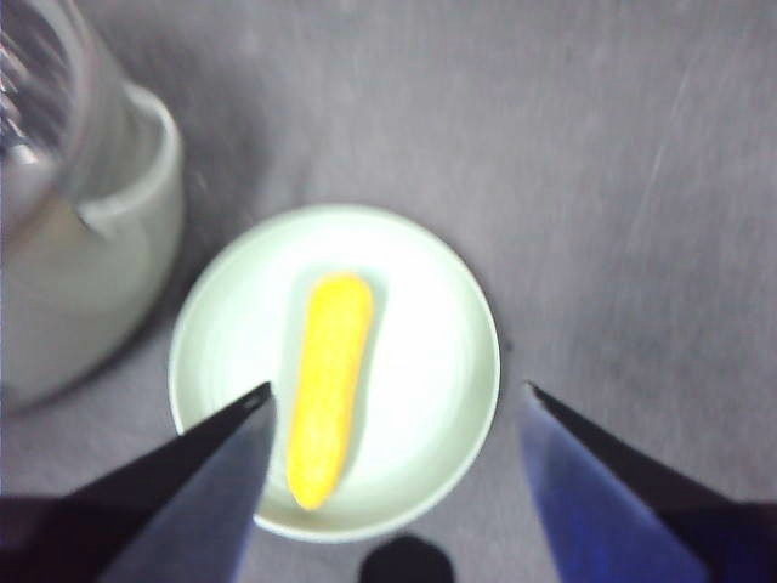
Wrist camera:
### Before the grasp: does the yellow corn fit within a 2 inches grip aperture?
Yes.

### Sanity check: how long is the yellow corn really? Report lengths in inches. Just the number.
5.4

